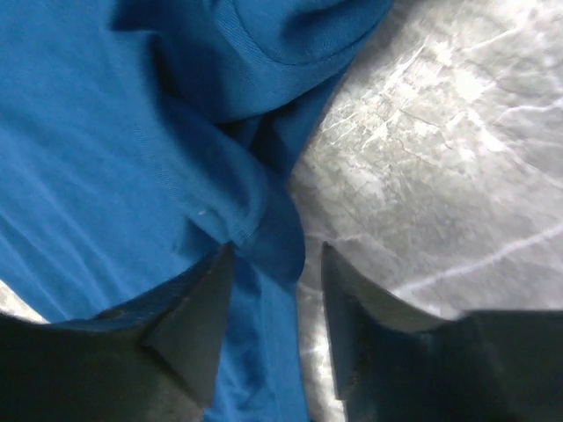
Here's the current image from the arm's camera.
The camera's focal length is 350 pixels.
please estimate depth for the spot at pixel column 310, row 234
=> Its depth is about 16.0 centimeters.
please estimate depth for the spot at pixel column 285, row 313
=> Its depth is about 17.8 centimeters.
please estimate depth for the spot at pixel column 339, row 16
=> Its depth is about 9.8 centimeters.
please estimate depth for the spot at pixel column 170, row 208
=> Its depth is about 18.7 centimeters.
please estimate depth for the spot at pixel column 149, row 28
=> Its depth is about 12.7 centimeters.
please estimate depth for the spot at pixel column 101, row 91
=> Its depth is about 17.3 centimeters.
